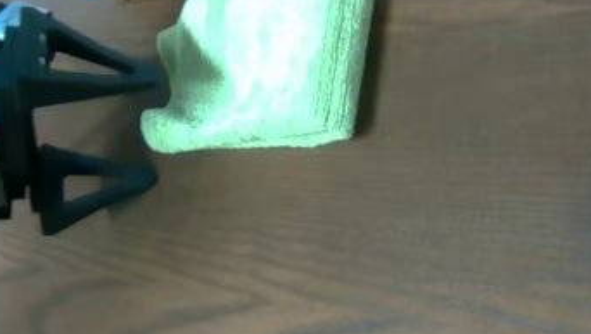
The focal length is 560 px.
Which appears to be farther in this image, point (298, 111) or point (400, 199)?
point (298, 111)

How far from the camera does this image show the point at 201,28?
1.335 feet

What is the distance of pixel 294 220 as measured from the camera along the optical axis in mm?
337

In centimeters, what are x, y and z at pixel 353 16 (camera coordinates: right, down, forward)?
(3.6, -9.1, 34.5)

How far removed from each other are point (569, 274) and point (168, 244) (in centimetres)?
25.8

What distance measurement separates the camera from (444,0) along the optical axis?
0.34 m

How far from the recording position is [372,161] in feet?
1.06

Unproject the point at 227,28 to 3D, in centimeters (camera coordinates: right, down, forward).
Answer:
(-4.3, -9.2, 39.3)

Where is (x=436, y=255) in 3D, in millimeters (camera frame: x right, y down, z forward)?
(71, 44, 275)

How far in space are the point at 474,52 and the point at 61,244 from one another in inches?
13.27

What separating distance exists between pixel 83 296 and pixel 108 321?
36mm

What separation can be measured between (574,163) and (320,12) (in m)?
0.17

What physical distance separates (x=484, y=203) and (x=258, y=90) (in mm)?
160

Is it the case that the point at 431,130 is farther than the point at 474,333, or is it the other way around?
the point at 431,130

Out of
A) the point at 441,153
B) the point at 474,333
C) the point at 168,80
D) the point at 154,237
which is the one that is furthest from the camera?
the point at 168,80

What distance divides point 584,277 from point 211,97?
10.11 inches

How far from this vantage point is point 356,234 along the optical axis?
308 mm

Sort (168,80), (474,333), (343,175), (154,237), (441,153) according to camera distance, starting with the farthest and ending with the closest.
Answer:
(168,80), (154,237), (343,175), (441,153), (474,333)

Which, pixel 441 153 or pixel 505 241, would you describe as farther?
pixel 441 153

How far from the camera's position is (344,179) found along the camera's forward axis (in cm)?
32.9

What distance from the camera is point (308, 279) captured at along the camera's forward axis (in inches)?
12.32

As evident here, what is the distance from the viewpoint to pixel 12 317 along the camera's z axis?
0.45 metres

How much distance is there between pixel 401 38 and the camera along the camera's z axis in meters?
0.35
